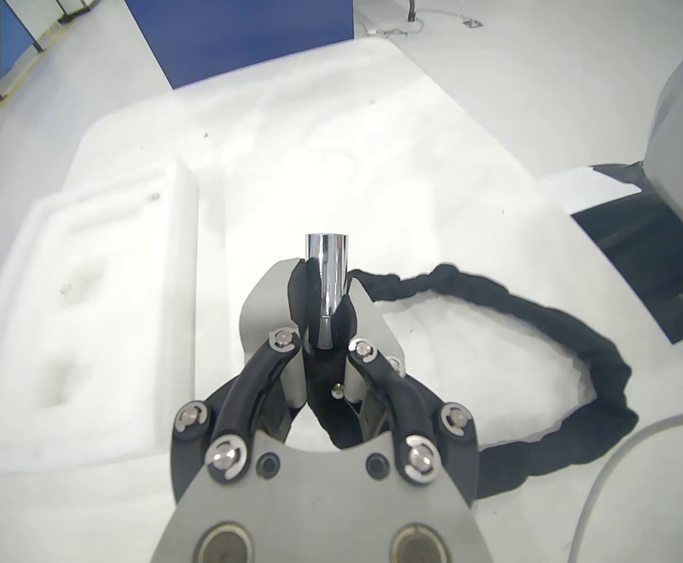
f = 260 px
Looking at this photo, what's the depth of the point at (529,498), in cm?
14.8 centimetres
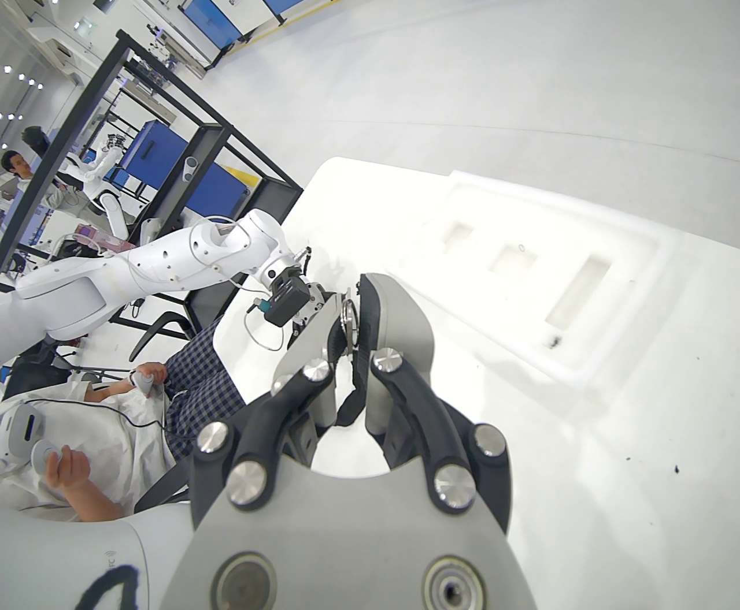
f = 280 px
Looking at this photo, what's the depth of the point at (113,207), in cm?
269.2 centimetres
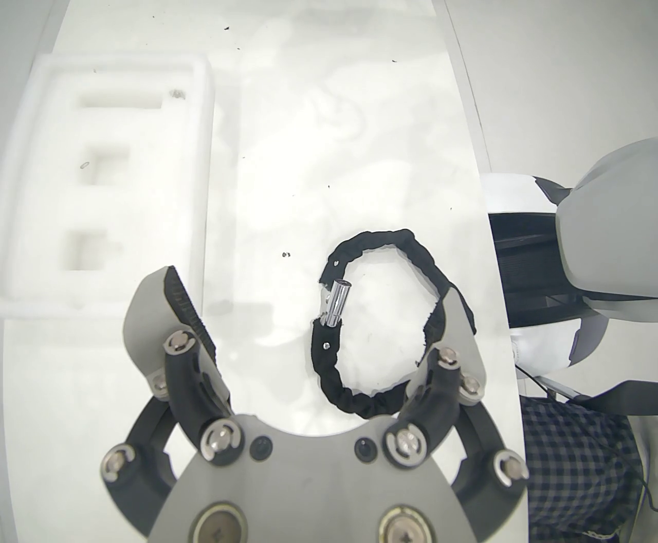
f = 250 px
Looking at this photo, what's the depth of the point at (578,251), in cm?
32.0 centimetres
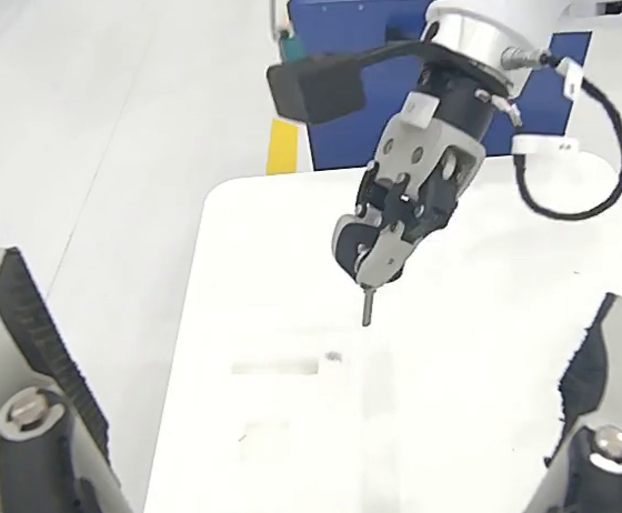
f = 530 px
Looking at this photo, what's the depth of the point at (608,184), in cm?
73.6 centimetres
